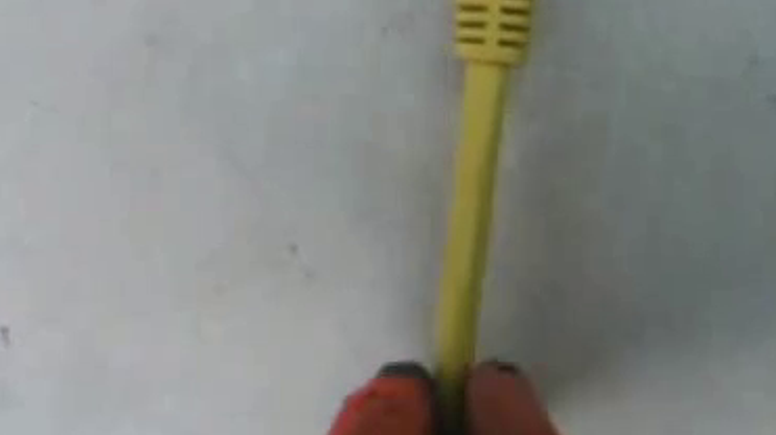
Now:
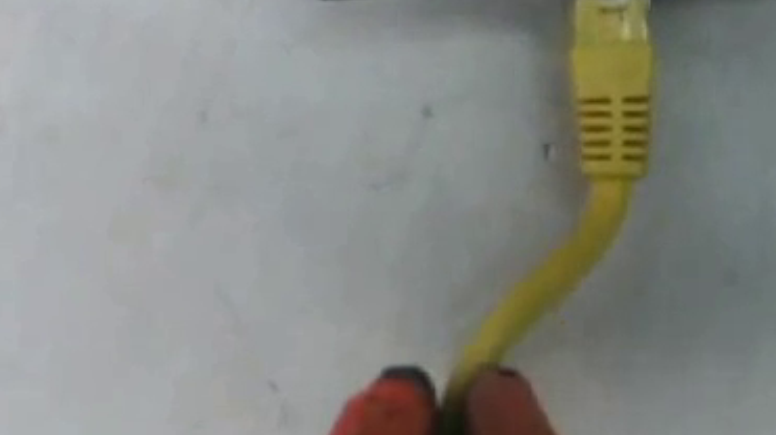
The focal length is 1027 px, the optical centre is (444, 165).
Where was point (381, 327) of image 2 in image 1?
[401, 179]
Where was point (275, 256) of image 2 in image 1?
[282, 112]
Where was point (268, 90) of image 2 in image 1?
out of view
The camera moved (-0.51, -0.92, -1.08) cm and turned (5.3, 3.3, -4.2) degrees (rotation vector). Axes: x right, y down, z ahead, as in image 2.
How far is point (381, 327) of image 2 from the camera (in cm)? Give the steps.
Same point in image 1: (401, 179)
Lens distortion: small
Corrected for the turn = (401, 179) rotated by (-5.3, -3.3, 4.2) degrees = (337, 269)
Disparity in y = 269 − 327 = -58 px
Pixels from centre = 269 − 165 = 104 px
Depth = (focal length × move down − pixels from centre × move ahead) ÷ disparity = (1027 × (-0.92) − 104 × (-1.08)) ÷ (-58) = (-944.84 − (-112.32)) ÷ (-58) = -832.52 ÷ (-58) = 14.4 cm
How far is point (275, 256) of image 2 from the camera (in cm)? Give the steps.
Same point in image 1: (282, 112)
Lens distortion: small
Corrected for the turn = (282, 112) rotated by (-5.3, -3.3, 4.2) degrees = (222, 193)
Disparity in y = 193 − 256 = -63 px
Pixels from centre = 193 − 165 = 28 px
Depth = (focal length × move down − pixels from centre × move ahead) ÷ disparity = (1027 × (-0.92) − 28 × (-1.08)) ÷ (-63) = (-944.84 − (-30.24)) ÷ (-63) = -914.6 ÷ (-63) = 14.5 cm
